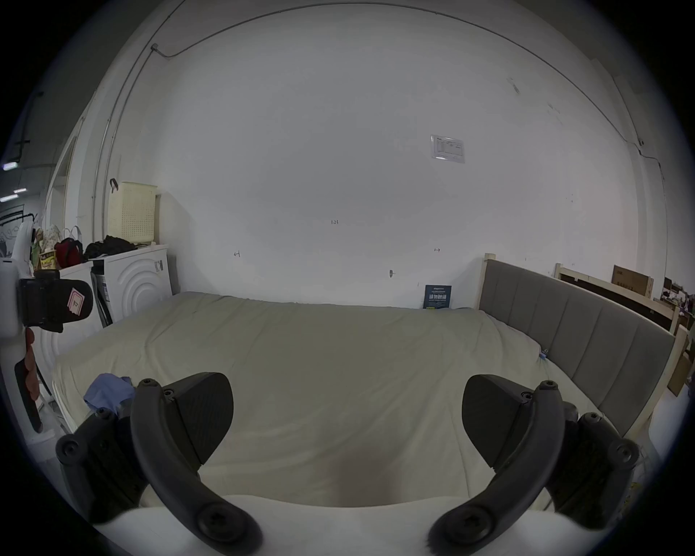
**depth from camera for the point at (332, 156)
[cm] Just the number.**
105.8

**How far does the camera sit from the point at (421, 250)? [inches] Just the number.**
45.3

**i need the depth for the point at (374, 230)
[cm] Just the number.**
114.1

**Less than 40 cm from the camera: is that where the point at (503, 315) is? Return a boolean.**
False

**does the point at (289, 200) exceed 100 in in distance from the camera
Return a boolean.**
False

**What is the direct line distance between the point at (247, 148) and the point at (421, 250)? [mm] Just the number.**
1284

